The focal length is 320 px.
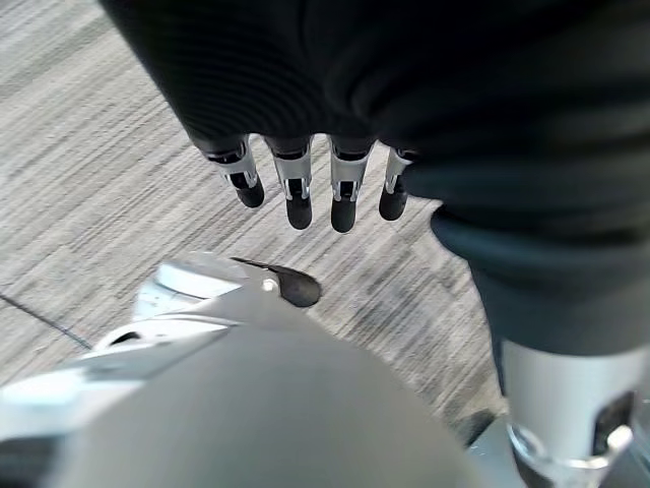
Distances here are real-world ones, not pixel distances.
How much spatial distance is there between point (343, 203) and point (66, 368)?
0.16 metres

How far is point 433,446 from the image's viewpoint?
124mm

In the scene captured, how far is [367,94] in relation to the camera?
0.07 metres

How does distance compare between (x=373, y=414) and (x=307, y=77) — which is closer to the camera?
(x=307, y=77)

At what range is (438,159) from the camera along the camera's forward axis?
0.07m

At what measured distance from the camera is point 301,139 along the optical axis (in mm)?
120

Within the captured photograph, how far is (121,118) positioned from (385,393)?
0.60 meters

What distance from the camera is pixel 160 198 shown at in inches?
20.41

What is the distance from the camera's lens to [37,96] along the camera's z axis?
0.50 meters

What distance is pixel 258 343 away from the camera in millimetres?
144

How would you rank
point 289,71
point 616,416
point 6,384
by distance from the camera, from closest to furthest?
point 289,71 → point 616,416 → point 6,384

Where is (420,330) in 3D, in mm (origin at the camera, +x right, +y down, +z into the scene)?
(158, 122, 565)

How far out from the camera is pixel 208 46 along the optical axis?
63 mm

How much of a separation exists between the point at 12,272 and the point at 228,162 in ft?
1.84

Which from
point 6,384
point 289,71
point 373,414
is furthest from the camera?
point 6,384

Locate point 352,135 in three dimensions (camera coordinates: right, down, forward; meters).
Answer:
(0.007, -0.041, 0.104)

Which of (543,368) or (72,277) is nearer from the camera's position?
(543,368)

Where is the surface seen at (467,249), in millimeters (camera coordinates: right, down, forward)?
(32, -3, 75)

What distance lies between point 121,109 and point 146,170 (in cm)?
10.7

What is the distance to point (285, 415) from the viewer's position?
111mm

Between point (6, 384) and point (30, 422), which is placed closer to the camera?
point (30, 422)

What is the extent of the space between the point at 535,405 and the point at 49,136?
692 mm

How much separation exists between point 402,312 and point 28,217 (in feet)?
2.04
